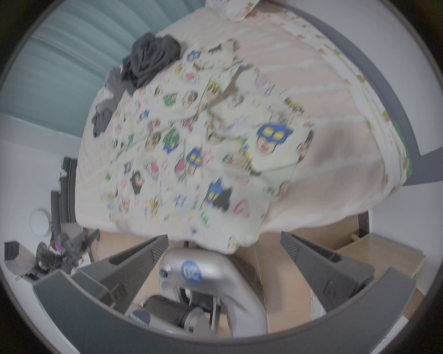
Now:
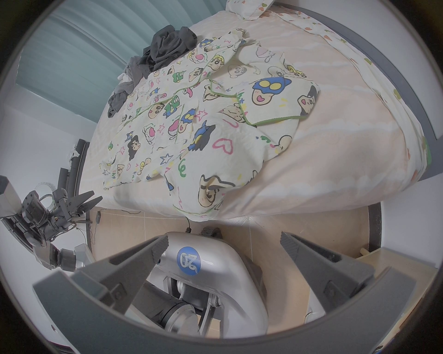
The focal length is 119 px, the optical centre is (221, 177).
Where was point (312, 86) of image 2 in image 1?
[310, 131]
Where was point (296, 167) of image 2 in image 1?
[293, 206]
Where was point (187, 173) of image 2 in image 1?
[211, 226]
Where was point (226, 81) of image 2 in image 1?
[224, 112]
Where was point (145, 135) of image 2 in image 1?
[147, 170]
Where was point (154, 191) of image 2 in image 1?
[172, 226]
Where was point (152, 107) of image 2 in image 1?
[148, 137]
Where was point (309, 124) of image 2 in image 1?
[303, 165]
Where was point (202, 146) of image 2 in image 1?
[223, 208]
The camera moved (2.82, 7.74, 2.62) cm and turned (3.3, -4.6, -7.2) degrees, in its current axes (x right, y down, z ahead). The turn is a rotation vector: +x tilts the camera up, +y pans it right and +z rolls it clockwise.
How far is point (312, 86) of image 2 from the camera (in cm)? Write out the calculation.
In image 1: (310, 131)
Lens distortion: too large to triangulate
Estimated depth ≈ 10.8 cm
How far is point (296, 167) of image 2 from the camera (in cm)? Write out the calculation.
In image 1: (293, 206)
Lens distortion: too large to triangulate
Estimated depth ≈ 12.1 cm
